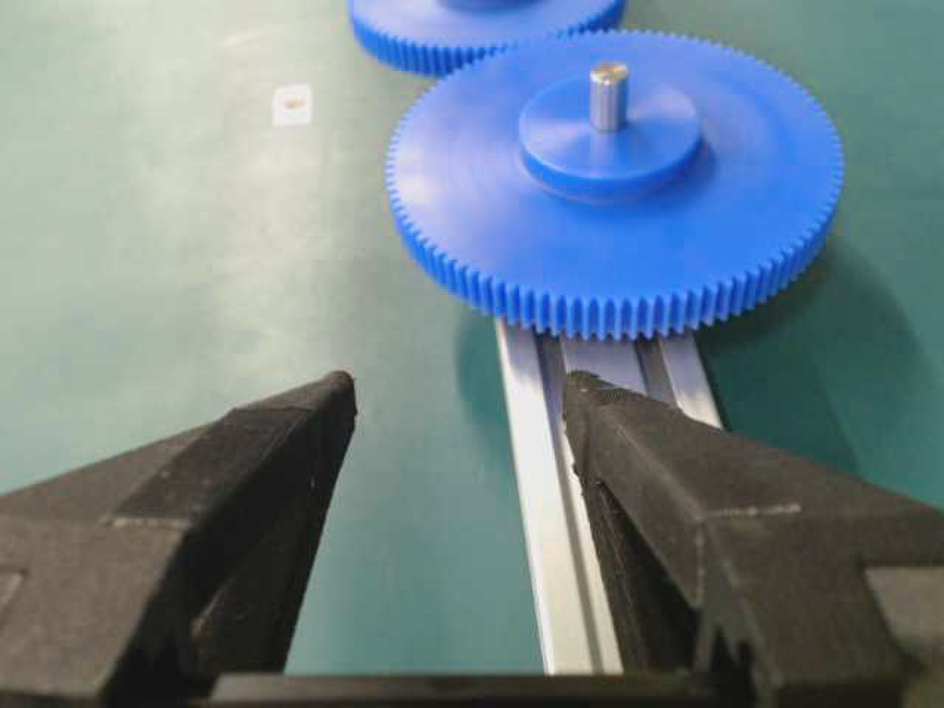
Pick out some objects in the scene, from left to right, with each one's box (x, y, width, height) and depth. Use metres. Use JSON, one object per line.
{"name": "blue plastic gear", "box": [386, 32, 458, 307], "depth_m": 0.308}
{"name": "aluminum rail", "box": [496, 320, 225, 354], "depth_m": 0.258}
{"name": "metal pin", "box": [590, 62, 40, 69], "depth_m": 0.302}

